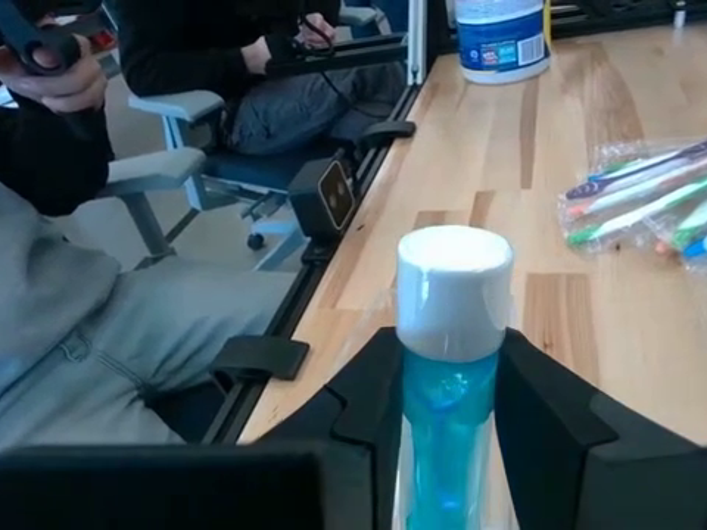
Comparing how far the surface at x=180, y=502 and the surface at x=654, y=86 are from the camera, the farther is the surface at x=654, y=86.
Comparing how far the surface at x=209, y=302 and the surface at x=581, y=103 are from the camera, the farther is the surface at x=209, y=302.
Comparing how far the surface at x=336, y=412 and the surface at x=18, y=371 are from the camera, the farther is the surface at x=18, y=371.
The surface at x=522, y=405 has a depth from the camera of 7.8 cm.
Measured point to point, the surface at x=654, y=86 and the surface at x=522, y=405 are 50.7 cm apart.
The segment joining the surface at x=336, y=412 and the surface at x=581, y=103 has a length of 49.2 cm.
